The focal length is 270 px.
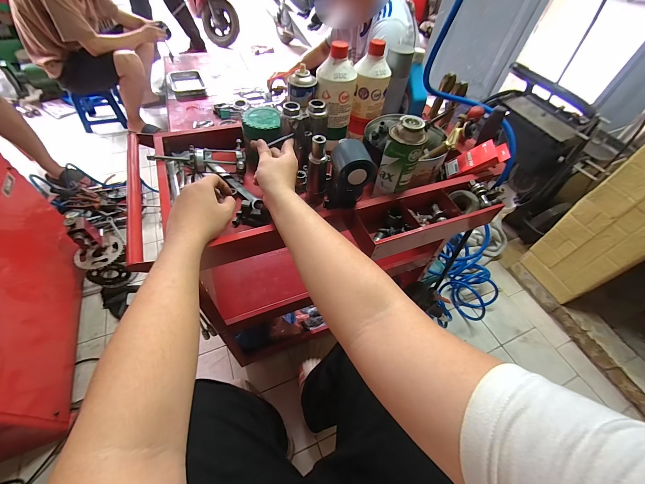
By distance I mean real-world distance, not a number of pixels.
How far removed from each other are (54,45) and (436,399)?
7.959 feet

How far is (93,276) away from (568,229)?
1.871 metres

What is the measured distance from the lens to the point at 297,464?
0.813 m

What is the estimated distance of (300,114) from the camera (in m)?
0.539

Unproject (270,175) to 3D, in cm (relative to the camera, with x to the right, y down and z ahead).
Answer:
(-8.6, -11.1, 45.4)

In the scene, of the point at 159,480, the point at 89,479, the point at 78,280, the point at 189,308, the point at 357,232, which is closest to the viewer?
the point at 89,479

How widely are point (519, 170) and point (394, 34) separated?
33.25 inches

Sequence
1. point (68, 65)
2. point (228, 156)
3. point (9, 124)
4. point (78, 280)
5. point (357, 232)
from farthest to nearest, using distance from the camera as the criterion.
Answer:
point (68, 65) > point (9, 124) > point (78, 280) > point (228, 156) > point (357, 232)

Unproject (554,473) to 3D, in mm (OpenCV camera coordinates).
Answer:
(130, 129, 152)

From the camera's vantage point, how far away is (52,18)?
4.659 ft

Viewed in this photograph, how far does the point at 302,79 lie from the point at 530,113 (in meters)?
1.036

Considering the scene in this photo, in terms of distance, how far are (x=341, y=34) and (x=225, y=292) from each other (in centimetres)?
140.5

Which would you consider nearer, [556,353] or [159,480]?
[159,480]

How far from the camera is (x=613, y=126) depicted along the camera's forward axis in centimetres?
179.6

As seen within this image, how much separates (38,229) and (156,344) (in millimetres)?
1294

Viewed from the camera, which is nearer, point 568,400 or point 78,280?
point 568,400

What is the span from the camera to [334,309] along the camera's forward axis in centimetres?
32.1

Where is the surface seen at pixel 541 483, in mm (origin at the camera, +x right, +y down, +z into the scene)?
(124, 136, 154)

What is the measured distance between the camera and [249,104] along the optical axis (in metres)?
1.787

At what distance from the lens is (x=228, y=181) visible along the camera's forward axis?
583 millimetres

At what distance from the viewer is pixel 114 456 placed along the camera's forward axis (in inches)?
7.22

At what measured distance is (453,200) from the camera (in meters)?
0.549

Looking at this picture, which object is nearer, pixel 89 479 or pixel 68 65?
pixel 89 479
